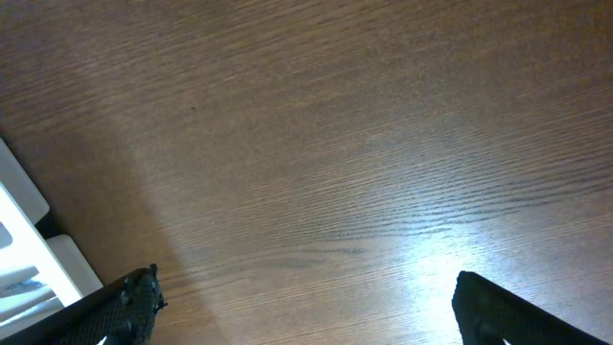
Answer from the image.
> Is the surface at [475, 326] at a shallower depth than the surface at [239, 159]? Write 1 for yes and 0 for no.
1
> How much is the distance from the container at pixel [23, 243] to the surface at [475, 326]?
It's about 278mm.
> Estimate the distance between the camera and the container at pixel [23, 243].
217mm, roughly.
